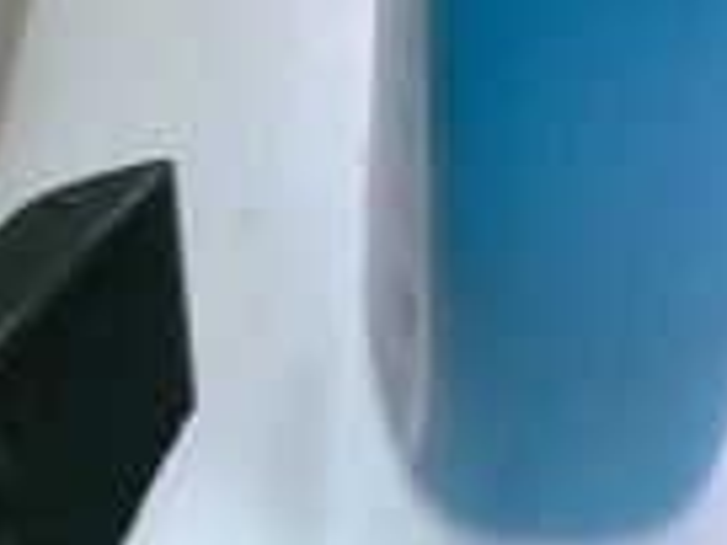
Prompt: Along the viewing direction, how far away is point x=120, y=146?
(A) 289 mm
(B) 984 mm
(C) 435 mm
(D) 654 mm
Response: A

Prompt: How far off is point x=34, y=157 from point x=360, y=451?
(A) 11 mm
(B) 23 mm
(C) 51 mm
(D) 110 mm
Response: D

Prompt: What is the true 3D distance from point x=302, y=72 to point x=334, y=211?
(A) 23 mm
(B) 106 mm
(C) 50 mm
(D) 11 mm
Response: C

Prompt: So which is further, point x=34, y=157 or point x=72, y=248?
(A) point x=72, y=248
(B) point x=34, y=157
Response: B

